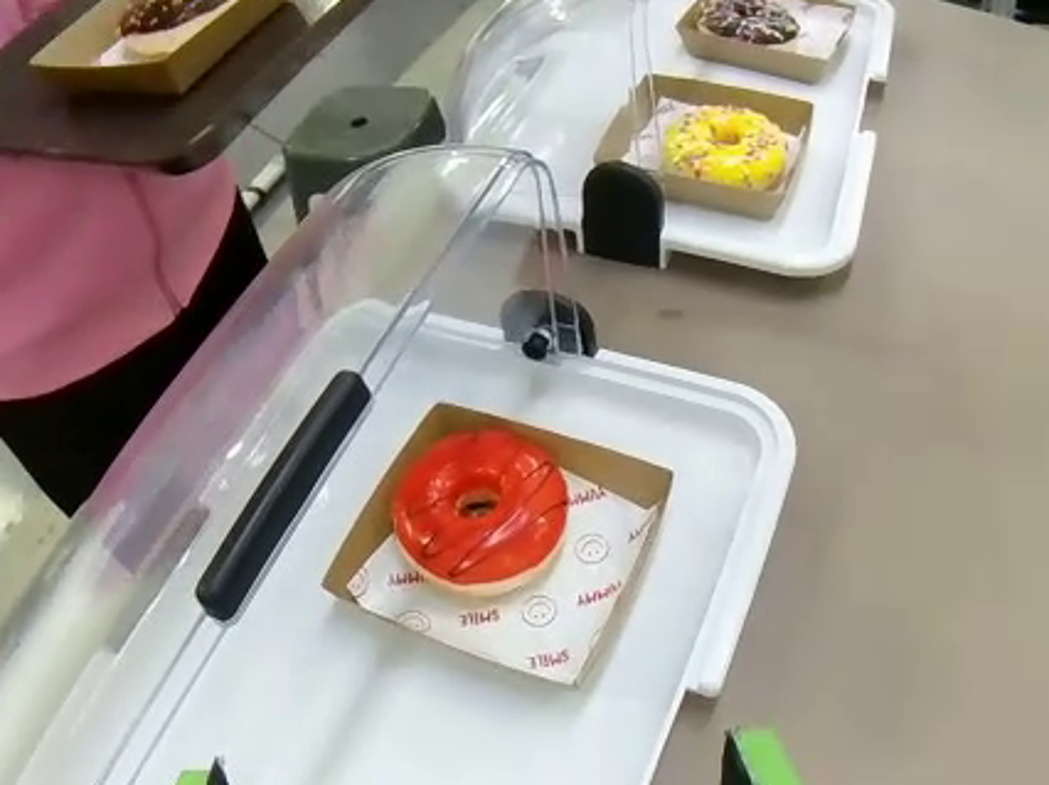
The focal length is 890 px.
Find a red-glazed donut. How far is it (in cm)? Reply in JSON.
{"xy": [481, 503], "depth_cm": 47.2}
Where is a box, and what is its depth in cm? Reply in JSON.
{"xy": [791, 114], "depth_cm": 62.3}
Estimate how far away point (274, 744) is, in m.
0.434
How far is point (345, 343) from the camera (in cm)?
32.5
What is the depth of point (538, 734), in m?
0.415
